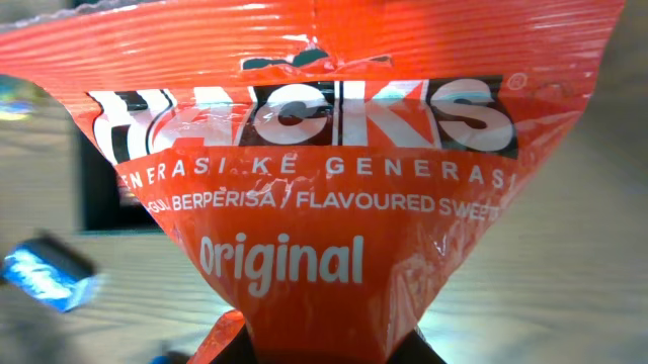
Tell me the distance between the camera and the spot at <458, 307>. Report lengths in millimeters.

Roughly 270 mm.

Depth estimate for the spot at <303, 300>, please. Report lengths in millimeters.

Roughly 59 mm.

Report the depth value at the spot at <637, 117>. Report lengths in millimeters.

Roughly 245 mm.

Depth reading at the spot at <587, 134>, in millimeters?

Roughly 251 mm.

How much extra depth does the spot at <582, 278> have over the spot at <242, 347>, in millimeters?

Roughly 193 mm.

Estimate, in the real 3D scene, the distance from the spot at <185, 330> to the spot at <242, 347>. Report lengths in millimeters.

Roughly 301 mm.

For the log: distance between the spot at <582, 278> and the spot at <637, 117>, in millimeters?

Roughly 129 mm.

